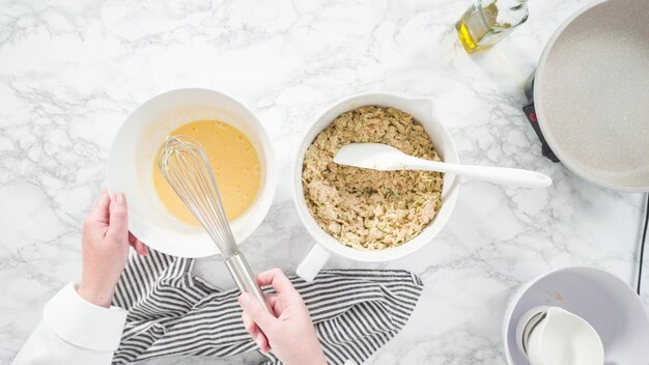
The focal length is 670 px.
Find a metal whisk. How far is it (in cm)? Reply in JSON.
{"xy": [205, 202], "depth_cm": 86.1}
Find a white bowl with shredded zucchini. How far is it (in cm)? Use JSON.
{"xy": [373, 194], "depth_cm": 86.8}
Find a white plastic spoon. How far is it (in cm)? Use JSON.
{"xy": [408, 162], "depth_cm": 79.9}
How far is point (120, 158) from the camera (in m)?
0.83
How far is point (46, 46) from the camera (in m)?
0.92
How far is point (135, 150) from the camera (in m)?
0.86
